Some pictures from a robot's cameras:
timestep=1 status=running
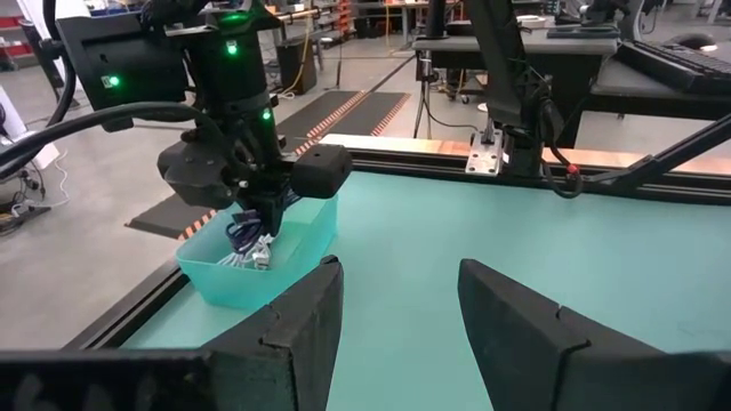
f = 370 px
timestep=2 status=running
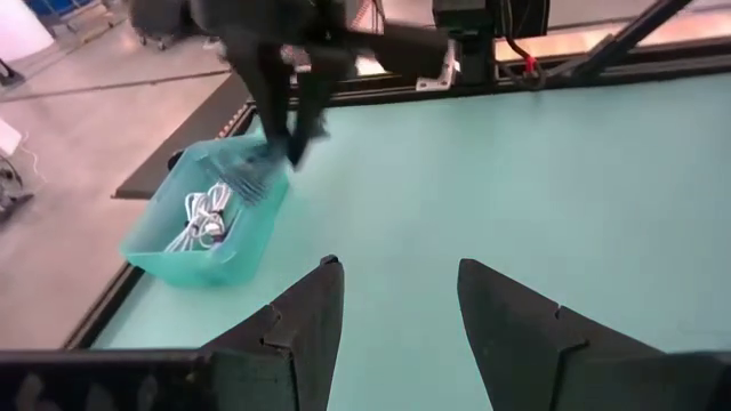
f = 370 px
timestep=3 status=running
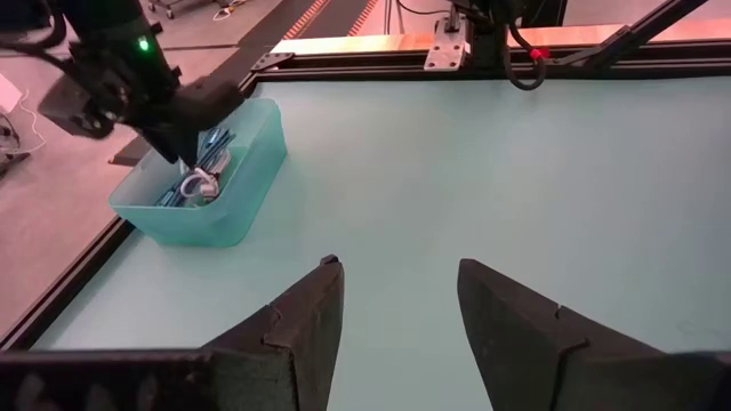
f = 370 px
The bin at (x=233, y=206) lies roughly 0.291 m from the fingertips.
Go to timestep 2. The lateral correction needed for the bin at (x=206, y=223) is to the left.
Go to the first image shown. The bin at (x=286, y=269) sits 0.272 m from the gripper's fingertips.
